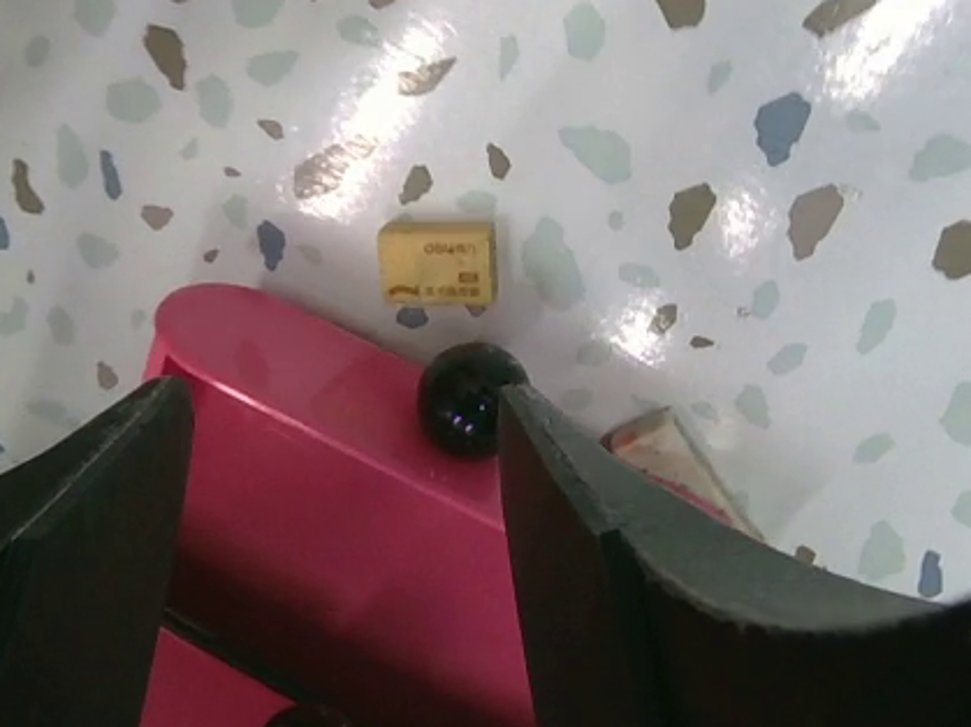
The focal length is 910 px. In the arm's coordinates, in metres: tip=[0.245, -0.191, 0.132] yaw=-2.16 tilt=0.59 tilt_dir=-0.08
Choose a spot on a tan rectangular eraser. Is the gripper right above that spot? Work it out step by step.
Tan rectangular eraser: pixel (436, 262)
Where the gripper would land: (490, 200)
Offset right in the image: about -0.012 m
Offset up in the image: about -0.016 m
Image right, in the arm's axes = (cos(yaw), sin(yaw)) = (cos(-2.16), sin(-2.16)) = (-0.556, -0.831)
Image up, in the arm's axes = (-sin(yaw), cos(yaw)) = (0.831, -0.556)
Move = offset right * image right + offset up * image up = -0.012 * (-0.556, -0.831) + (-0.016) * (0.831, -0.556) = (-0.007, 0.019) m
New position = tip + move = (0.245, -0.191) + (-0.007, 0.019) = (0.238, -0.172) m
Length of the move = sqrt((-0.007)^2 + 0.019^2) = 0.02025 m
Lined up (within 0.02 m)? 0.02025 >= 0.02, so no
